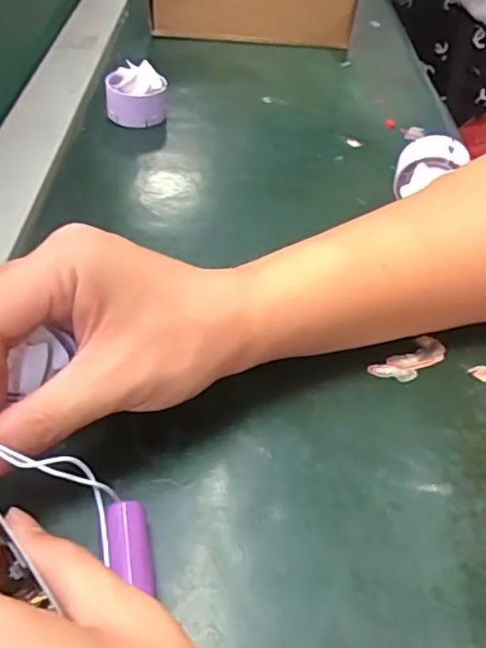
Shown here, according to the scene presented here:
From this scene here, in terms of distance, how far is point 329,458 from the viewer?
0.879ft

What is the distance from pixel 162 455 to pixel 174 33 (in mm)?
447

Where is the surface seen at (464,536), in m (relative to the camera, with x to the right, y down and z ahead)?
(0.087, 0.083, 0.246)

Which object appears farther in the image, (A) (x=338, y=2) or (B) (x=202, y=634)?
(A) (x=338, y=2)

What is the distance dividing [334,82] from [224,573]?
0.434 meters

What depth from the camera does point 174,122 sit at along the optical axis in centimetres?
46.0

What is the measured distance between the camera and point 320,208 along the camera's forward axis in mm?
404

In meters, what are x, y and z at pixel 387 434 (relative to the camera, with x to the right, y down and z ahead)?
(0.065, 0.049, 0.279)

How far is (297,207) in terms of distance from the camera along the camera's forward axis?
1.322 ft

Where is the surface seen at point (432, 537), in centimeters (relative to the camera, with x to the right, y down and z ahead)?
(7.4, 8.3, 24.4)

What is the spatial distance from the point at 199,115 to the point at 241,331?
0.274m

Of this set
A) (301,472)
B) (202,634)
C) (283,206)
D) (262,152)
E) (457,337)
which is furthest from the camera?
(262,152)

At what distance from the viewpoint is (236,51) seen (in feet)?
1.845

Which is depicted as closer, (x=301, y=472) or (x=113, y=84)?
(x=301, y=472)

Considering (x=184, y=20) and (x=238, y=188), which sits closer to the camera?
(x=238, y=188)

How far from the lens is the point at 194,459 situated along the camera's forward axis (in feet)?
0.859

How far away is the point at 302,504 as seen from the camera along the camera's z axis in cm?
25.2

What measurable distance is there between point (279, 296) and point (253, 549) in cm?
10.2

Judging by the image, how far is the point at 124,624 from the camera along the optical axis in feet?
0.538

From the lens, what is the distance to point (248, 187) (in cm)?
41.0

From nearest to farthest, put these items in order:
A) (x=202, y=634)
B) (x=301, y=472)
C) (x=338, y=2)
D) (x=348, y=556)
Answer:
(x=202, y=634)
(x=348, y=556)
(x=301, y=472)
(x=338, y=2)

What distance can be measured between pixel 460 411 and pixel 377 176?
0.198 metres

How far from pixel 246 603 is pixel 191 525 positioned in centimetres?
3.6
